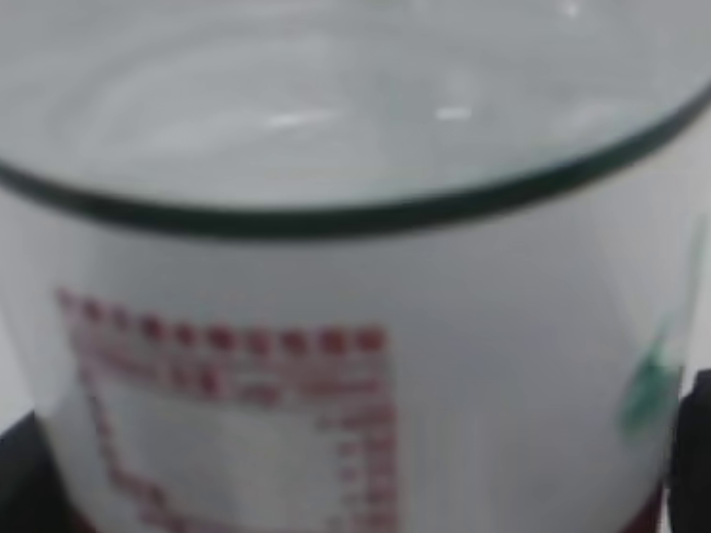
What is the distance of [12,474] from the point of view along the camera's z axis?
0.295 ft

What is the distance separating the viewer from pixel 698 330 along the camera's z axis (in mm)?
230

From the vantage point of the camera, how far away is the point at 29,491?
8.9 centimetres

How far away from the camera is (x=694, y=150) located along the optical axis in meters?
0.292

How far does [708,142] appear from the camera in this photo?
297mm
